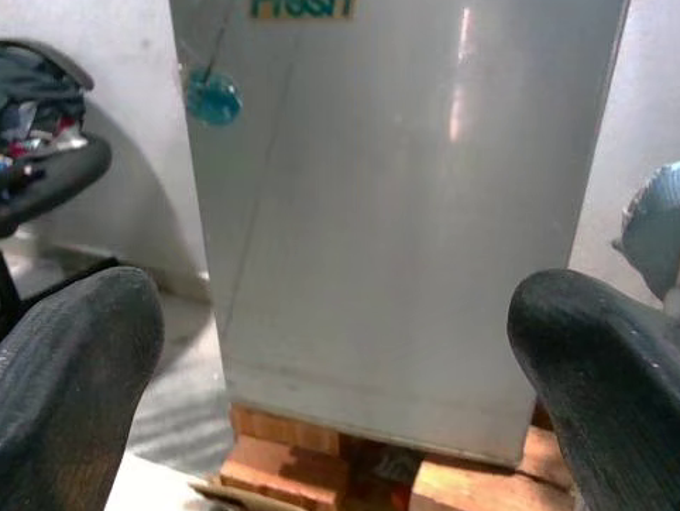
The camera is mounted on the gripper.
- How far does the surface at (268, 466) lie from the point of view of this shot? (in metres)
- ~0.949 m
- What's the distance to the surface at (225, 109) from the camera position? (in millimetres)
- ~643 mm
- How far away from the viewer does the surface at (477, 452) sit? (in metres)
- ~0.795 m
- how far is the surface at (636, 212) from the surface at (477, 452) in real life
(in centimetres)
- ~37.3 cm
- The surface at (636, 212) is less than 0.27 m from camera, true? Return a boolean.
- false
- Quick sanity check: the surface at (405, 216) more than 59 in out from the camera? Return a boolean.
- false
